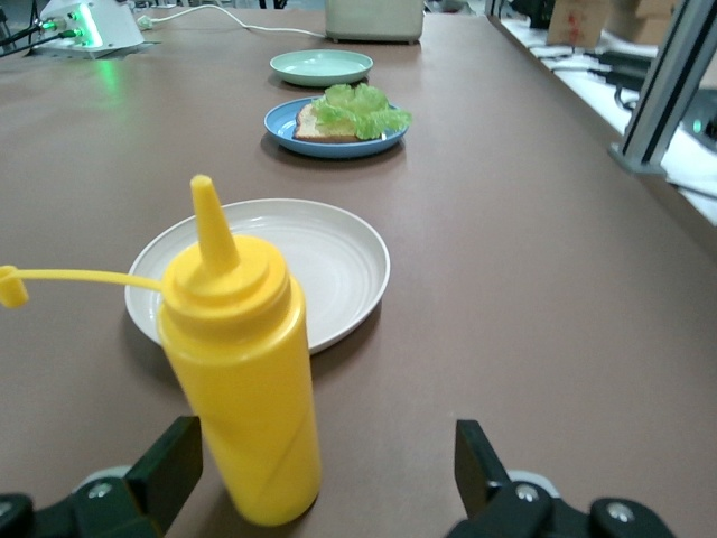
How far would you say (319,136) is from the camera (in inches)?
21.47

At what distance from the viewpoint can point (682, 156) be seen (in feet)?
1.894

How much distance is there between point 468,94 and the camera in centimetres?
77.7

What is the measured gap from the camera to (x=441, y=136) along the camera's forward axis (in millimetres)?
618

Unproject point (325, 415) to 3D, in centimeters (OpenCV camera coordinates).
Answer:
(-2.2, 8.7, 26.1)

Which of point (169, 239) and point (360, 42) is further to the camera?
point (360, 42)

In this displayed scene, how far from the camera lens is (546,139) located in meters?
0.619

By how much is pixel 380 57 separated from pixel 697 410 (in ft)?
3.073

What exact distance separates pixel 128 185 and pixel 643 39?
1.384 metres

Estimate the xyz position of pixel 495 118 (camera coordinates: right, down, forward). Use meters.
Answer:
(0.212, -0.241, 0.683)

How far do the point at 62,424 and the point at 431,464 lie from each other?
0.217m

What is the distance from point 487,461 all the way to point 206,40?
4.117ft

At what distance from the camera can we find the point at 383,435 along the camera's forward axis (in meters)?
0.251

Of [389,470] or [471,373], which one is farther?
[471,373]

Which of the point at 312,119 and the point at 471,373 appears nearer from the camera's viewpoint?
the point at 471,373

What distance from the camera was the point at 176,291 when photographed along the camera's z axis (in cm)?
12.3

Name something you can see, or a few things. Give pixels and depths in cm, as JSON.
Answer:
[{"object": "upright yellow squeeze bottle", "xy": [240, 369], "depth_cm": 12.7}]

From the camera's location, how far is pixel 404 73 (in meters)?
0.886
